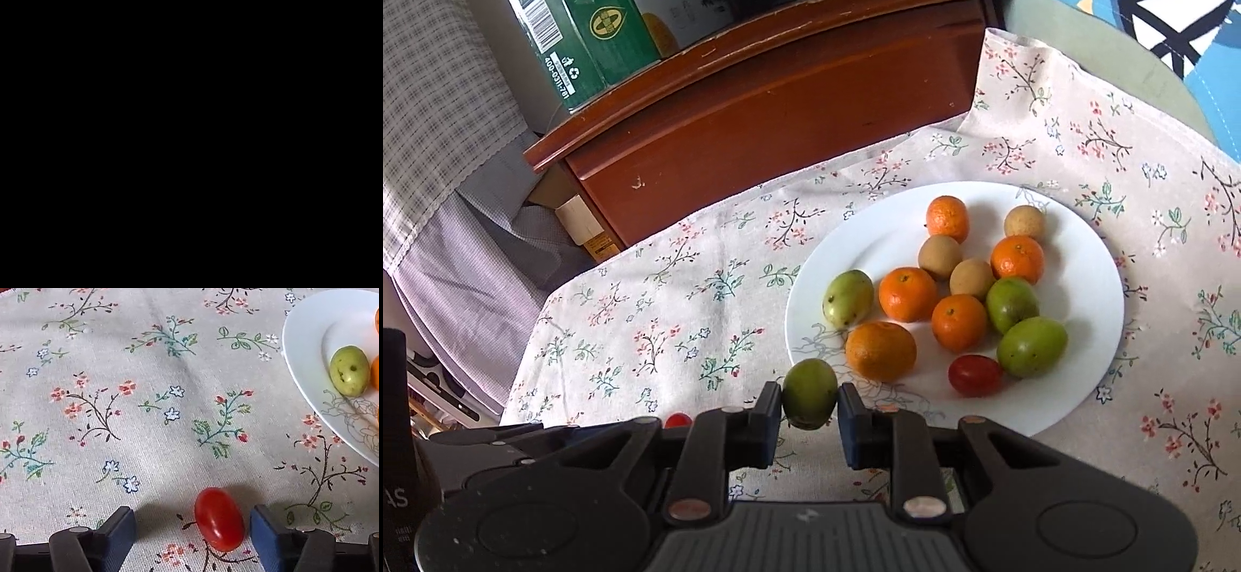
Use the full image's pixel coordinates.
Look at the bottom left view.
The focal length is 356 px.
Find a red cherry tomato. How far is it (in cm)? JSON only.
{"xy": [220, 519], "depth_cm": 15.6}
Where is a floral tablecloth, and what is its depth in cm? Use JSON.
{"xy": [99, 395], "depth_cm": 21.6}
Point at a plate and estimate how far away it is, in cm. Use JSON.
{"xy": [304, 337], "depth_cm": 24.3}
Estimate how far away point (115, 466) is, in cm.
18.8
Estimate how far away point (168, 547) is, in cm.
16.4
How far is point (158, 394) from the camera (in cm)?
21.6
